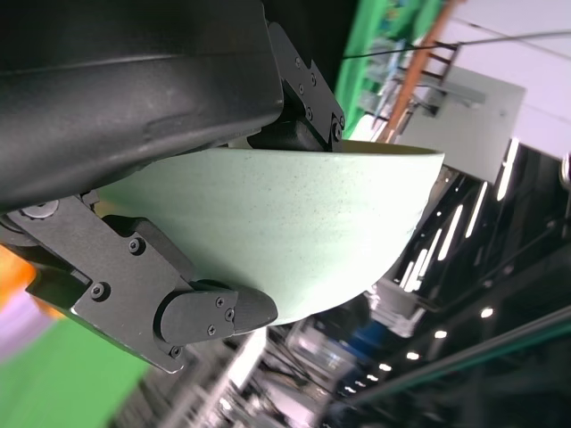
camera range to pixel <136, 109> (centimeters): 6.6
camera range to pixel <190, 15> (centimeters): 7.5
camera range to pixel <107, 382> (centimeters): 60.3
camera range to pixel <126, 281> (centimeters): 8.7
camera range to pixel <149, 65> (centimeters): 6.7
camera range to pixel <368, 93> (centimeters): 88.0
